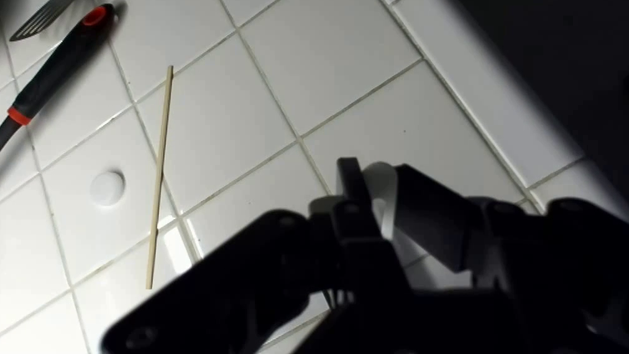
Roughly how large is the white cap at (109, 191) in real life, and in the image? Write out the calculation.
Actual span ≈ 2.9 cm
Endpoints: (103, 172), (113, 204)
Span in the image = sqrt((113 - 103)^2 + (204 - 172)^2) = 34 px
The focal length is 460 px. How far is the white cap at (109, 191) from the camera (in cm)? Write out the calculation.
Depth = focal length * actual span / span in the image = 460 * 2.9 / 34 = 39.2 cm
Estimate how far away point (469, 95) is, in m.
0.29
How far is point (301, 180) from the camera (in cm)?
32.2
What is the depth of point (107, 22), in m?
0.42
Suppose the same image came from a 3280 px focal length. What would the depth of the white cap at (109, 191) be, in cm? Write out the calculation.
Depth = focal length * actual span / span in the image = 3280 * 2.9 / 34 = 279.8 cm
